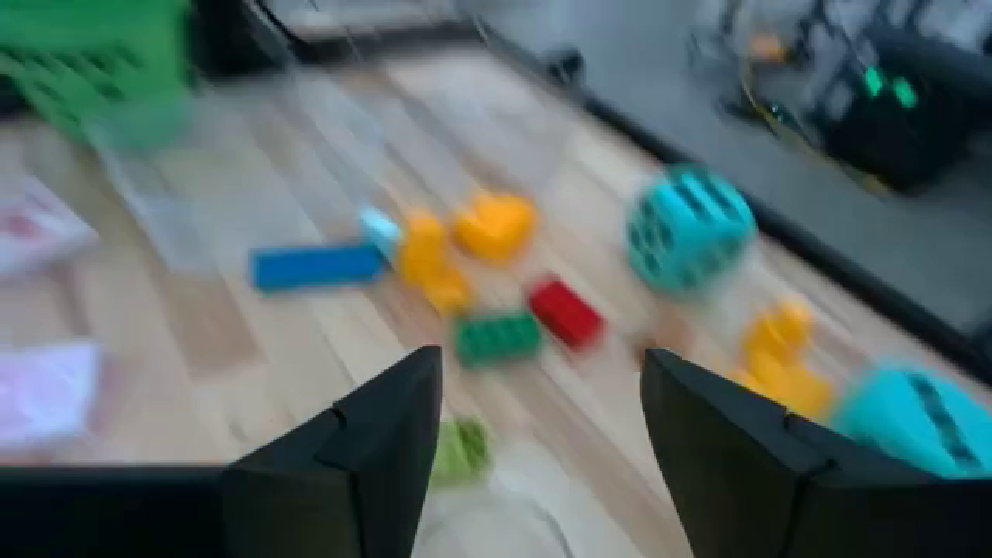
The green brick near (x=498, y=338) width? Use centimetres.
3.5 cm or so.
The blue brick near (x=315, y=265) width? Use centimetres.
3.4 cm or so.
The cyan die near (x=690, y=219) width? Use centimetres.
11.0 cm or so.
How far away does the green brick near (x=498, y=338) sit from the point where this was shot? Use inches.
14.8 in, roughly.
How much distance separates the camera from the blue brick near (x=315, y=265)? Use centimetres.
I'd say 41.0 cm.
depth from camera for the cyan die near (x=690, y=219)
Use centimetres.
It's roughly 41.2 cm from the lens.
